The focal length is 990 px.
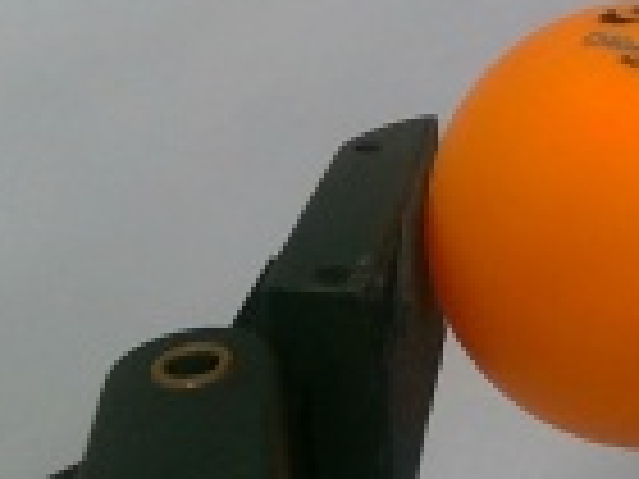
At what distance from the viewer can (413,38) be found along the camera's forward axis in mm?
263

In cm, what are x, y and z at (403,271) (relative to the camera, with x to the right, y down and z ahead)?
(0.7, 0.3, 8.5)

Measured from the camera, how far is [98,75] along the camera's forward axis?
10.13 inches

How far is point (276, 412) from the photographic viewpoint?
71mm

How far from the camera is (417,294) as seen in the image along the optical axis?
0.294ft

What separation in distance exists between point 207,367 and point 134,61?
0.632 ft

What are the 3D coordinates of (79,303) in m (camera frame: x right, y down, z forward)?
(-0.049, 0.013, 0.228)

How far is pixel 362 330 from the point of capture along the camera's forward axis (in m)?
0.076

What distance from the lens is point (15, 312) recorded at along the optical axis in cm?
22.7

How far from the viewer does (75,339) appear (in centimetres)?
22.4

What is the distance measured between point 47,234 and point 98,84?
0.042 meters

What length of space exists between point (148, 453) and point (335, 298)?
1.7 centimetres

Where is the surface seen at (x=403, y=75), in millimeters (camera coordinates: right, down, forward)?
(22, -43, 257)

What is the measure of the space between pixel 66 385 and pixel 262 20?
0.105 meters

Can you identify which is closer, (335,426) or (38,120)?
(335,426)

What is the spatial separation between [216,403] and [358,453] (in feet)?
0.046

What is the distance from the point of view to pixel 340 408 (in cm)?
7.9

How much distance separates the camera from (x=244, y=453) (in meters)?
0.067

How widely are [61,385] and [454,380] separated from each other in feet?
0.264
